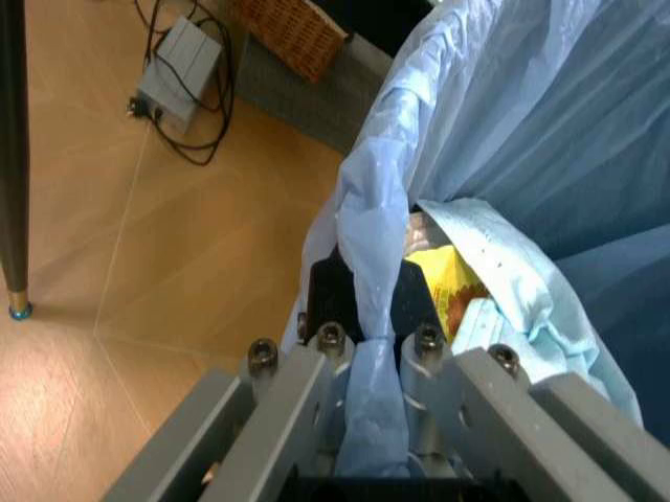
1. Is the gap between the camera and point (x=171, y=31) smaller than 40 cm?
no
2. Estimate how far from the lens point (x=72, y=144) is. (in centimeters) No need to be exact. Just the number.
77
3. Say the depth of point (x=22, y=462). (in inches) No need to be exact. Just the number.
23
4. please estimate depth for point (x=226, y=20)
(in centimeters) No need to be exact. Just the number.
107
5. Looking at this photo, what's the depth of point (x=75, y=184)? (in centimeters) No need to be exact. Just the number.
75
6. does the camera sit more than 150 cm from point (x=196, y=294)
no
